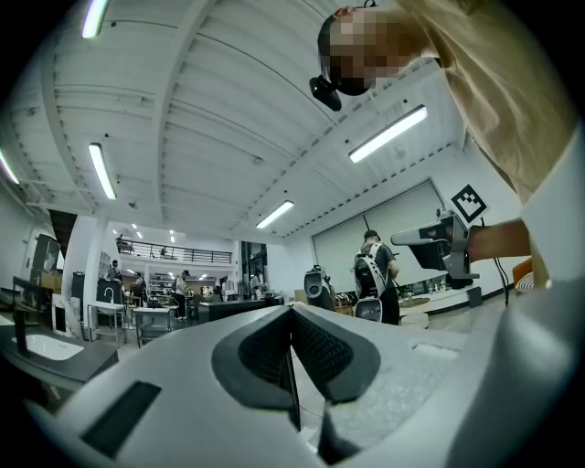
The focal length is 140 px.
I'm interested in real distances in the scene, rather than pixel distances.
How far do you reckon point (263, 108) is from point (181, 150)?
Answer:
4.0 ft
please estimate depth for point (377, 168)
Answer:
7.6 ft
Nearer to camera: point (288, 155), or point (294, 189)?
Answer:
point (288, 155)
